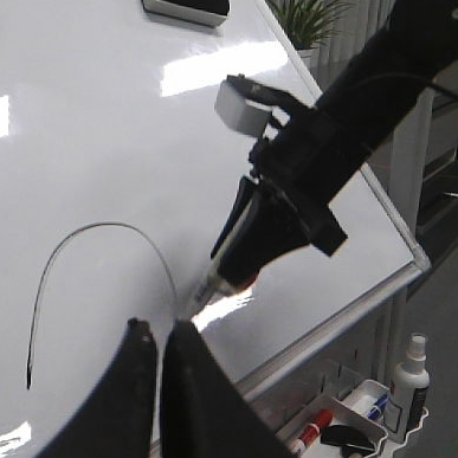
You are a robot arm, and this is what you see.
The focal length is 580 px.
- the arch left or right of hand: left
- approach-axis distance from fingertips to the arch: 0.35m
